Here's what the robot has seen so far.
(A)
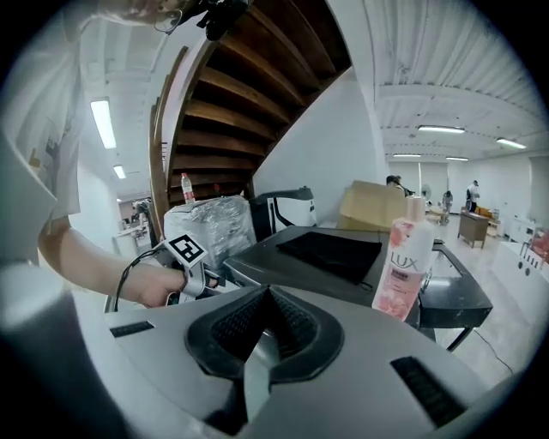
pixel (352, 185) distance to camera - 1.26 metres
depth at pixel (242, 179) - 1.97 metres
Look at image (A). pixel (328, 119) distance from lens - 1.18 metres
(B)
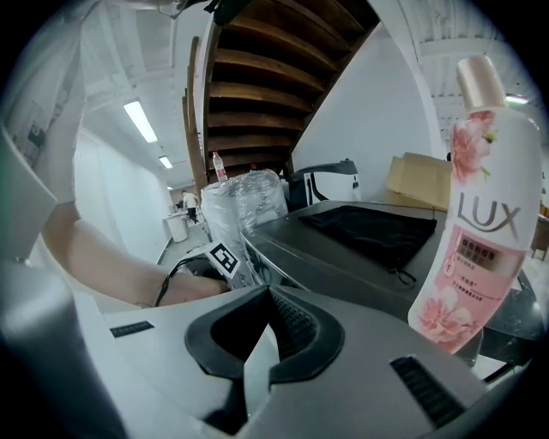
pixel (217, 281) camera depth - 0.19 metres
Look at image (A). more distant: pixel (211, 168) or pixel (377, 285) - pixel (211, 168)
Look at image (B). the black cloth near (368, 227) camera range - 0.29 metres
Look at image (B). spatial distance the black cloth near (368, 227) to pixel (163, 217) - 4.35 metres
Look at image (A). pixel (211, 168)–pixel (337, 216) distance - 1.60 metres
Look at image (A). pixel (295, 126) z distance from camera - 1.40 metres
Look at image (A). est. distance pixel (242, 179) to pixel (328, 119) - 1.45 metres
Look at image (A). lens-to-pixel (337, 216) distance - 1.48 metres
